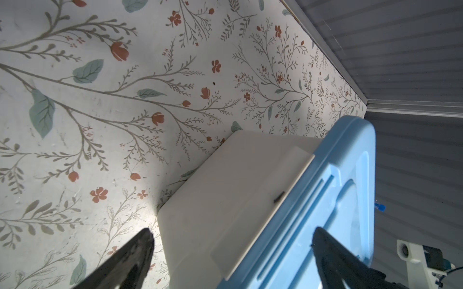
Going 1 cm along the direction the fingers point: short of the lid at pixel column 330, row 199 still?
Yes
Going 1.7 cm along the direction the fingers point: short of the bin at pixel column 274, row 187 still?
Yes
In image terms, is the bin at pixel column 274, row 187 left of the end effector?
No
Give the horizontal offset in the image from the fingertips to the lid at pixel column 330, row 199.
Right by 80 mm
